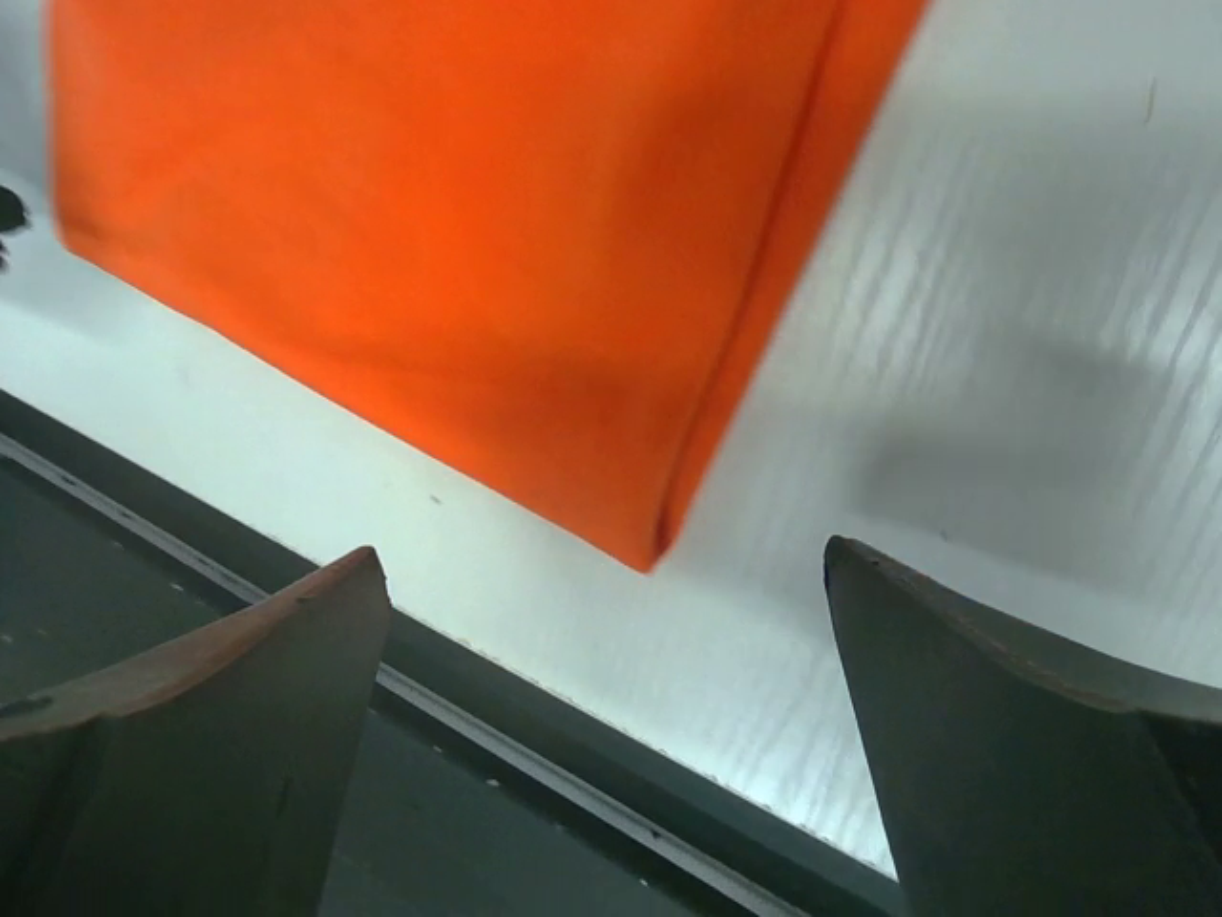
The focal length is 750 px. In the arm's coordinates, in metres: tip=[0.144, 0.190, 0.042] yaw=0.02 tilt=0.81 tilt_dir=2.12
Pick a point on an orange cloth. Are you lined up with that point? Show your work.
Orange cloth: pixel (442, 230)
Where the gripper would land if lowered vertically: (673, 517)
Error right in the image ≈ -0.062 m
Error up in the image ≈ 0.068 m
Image right, in the arm's axes = (cos(yaw), sin(yaw)) = (cos(0.02), sin(0.02)) = (1.000, 0.020)
Image up, in the arm's axes = (-sin(yaw), cos(yaw)) = (-0.020, 1.000)
Move = error right × image right + error up × image up = -0.062 × (1.000, 0.020) + 0.068 × (-0.020, 1.000) = (-0.063, 0.067) m
Goal = tip + move = (0.144, 0.190) + (-0.063, 0.067) = (0.081, 0.257) m
Length of the move = √((-0.063)² + 0.067²) = 0.092 m
Lined up (within 0.02 m)? 0.092 ≥ 0.02, so no
